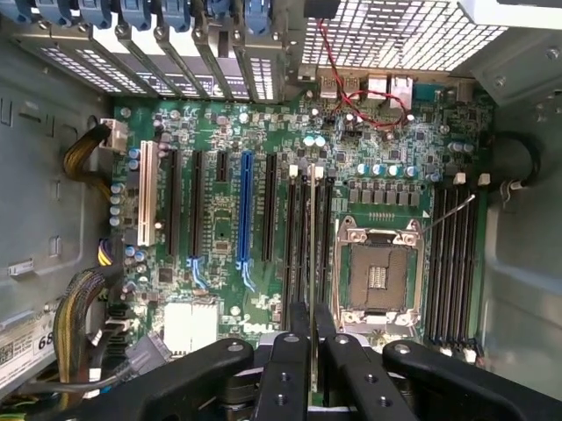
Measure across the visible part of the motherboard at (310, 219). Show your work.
True size: about 31.8 cm
Endpoints: (111, 226), (484, 213)
Size in the image = sqrt((484 - 111)^2 + (226 - 213)^2) = 373 px
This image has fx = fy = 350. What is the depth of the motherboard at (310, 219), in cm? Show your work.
Depth = focal length * true size / size in the image = 350 * 31.8 / 373 = 29.8 cm
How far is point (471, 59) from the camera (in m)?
0.23
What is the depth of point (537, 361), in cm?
24.0
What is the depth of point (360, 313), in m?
0.29
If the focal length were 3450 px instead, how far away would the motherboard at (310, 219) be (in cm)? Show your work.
Depth = focal length * true size / size in the image = 3450 * 31.8 / 373 = 294.1 cm
